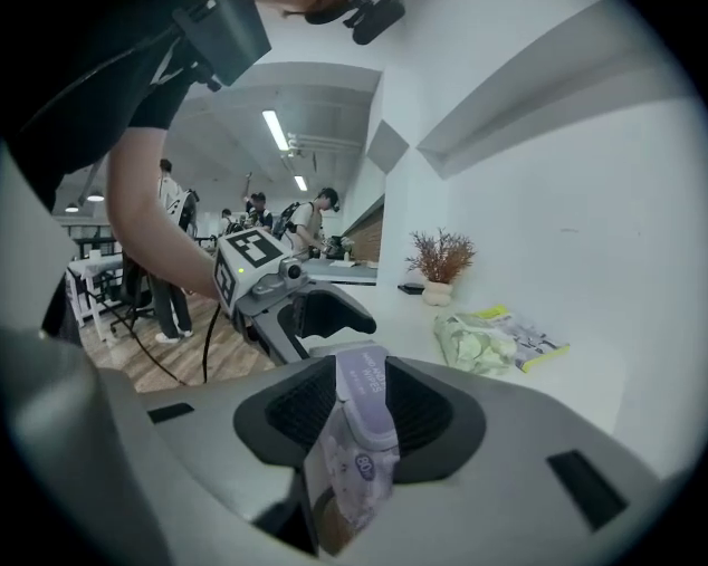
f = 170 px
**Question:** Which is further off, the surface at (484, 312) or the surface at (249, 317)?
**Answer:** It would be the surface at (484, 312).

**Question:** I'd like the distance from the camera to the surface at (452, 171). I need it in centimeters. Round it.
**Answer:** Roughly 65cm from the viewpoint.

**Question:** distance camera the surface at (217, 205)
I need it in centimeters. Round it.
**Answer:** It's 375cm away.

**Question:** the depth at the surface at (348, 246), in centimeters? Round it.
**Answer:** 214cm, roughly.

